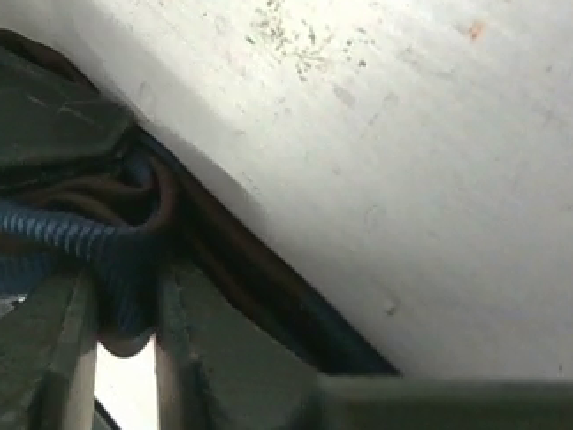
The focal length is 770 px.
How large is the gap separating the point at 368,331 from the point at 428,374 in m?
0.011

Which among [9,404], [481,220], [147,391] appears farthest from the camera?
[147,391]

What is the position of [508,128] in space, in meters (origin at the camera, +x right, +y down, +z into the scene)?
(0.021, -0.009, 0.081)

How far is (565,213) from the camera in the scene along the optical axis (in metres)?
0.082

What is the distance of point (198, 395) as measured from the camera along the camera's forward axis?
0.076 meters

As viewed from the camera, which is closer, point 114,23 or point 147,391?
point 114,23

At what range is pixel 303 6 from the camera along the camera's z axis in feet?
0.299

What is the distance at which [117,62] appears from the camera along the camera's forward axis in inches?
5.25

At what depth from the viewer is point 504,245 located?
9.1cm

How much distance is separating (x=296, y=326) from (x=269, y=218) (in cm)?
1.8

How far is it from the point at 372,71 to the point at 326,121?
0.013 metres

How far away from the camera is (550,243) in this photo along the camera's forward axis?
0.283 ft

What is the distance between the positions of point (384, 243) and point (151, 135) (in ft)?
0.173

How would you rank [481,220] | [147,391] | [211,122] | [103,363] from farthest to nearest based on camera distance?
1. [103,363]
2. [147,391]
3. [211,122]
4. [481,220]

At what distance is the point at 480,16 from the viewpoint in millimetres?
75

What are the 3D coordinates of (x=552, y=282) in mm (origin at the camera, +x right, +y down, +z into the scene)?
(28, 7, 89)

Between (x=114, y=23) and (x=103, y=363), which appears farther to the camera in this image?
(x=103, y=363)

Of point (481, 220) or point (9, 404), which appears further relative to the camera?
point (481, 220)

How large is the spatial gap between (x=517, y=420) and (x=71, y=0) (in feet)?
0.386

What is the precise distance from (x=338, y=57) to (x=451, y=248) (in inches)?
1.05

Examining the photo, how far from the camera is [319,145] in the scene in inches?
4.13

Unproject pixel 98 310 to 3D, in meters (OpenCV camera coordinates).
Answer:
(-0.033, 0.017, 0.131)

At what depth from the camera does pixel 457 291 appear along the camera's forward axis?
10.2 cm
